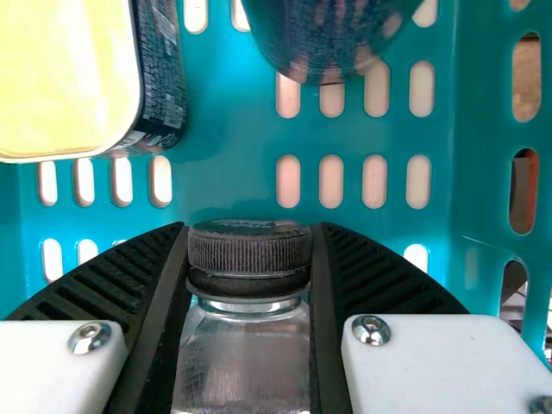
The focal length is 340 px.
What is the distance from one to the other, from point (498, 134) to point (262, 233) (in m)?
0.09

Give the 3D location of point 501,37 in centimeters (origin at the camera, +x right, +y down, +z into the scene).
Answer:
(7.4, -5.4, 10.9)

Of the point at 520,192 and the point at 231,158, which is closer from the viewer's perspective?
the point at 520,192

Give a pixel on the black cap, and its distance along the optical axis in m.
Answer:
(249, 250), 0.097 m

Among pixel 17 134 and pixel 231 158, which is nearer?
pixel 17 134

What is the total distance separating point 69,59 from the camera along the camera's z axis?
0.09 metres

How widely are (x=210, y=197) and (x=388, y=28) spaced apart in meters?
0.09

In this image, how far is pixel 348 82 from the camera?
135 mm

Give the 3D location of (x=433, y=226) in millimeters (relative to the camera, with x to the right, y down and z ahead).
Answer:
(65, 10, 139)

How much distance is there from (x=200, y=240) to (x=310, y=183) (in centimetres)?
5.7

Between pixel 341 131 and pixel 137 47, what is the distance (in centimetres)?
8.0

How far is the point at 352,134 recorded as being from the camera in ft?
0.45

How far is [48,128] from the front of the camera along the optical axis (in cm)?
9.5

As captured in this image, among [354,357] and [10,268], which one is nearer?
[354,357]

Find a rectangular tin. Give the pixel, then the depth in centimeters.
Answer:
[65, 78], 9.4 centimeters

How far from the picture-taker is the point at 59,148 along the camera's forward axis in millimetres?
96

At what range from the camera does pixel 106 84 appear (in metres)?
0.09

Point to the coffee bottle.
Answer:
[241,357]

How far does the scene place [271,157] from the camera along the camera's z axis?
14.1 centimetres

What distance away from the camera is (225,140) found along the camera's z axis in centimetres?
14.2
